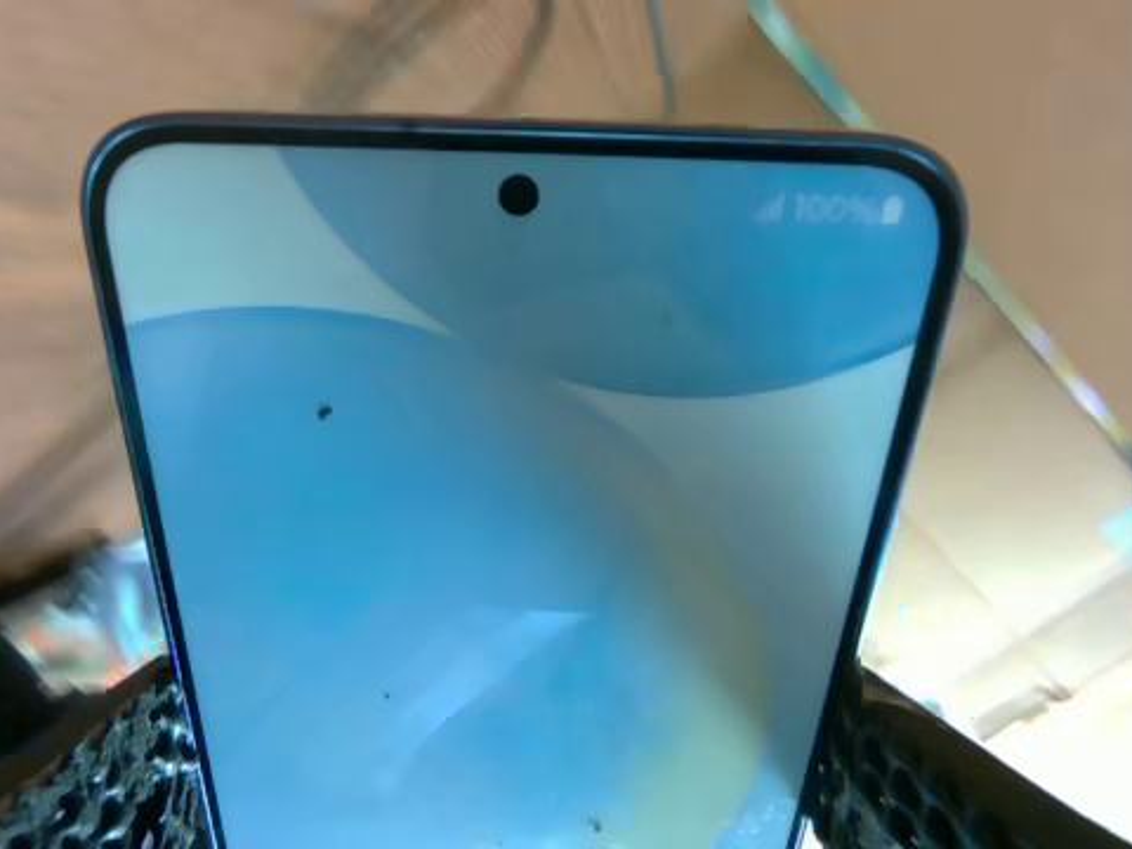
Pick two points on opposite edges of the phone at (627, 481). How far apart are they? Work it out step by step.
Real size ≈ 7.5 cm
Edge pixels: (137, 481), (904, 481)
Apparent size = 904 - 137 = 767 px
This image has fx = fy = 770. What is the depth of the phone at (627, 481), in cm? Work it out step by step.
Depth = focal length · real size / apparent size = 770 · 7.5 / 767 = 7.5 cm
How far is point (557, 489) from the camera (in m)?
0.07
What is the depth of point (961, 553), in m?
0.90
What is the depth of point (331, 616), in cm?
8.1
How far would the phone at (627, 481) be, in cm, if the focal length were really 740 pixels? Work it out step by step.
Depth = focal length · real size / apparent size = 740 · 7.5 / 767 = 7.2 cm
